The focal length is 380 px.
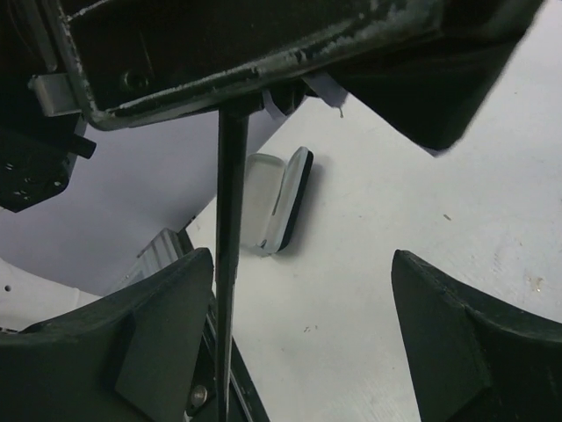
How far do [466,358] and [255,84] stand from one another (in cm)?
7.1

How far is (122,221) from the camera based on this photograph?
786 millimetres

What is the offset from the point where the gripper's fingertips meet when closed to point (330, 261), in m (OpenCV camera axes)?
(0.064, 0.054, 0.395)

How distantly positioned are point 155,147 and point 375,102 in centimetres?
70.6

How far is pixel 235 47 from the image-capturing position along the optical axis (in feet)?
0.240

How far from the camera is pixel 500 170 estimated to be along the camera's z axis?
449mm

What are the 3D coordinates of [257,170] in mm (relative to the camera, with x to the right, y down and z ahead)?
(-41, -74, 699)

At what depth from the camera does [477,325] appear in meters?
0.074

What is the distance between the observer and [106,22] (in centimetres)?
8.4

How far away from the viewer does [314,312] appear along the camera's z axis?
1.716 feet

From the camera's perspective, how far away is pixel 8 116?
0.188 m

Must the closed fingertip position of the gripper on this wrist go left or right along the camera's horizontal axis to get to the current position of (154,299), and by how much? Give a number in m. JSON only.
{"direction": "left", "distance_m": 0.039}

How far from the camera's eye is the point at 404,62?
0.064 metres

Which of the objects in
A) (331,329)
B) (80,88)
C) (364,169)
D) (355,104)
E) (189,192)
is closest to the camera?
(80,88)

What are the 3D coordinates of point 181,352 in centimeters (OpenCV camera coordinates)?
(-2.9, 4.2, 11.5)

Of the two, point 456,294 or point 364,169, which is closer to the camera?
point 456,294

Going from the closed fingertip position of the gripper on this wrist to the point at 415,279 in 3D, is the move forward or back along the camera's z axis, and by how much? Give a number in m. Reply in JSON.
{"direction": "back", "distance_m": 0.034}

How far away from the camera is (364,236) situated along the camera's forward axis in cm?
52.8

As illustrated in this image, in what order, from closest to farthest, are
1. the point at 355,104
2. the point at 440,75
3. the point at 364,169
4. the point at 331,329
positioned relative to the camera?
the point at 440,75
the point at 331,329
the point at 364,169
the point at 355,104

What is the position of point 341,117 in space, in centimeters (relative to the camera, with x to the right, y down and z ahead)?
(10.6, -16.4, 66.1)

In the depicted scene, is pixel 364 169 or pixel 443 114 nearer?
pixel 443 114

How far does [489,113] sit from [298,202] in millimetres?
297

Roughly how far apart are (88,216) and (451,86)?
0.789 metres

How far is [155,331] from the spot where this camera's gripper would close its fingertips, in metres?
0.067

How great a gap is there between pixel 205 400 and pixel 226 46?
1.910ft

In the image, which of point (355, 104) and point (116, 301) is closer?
point (116, 301)

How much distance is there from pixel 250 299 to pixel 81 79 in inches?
21.34
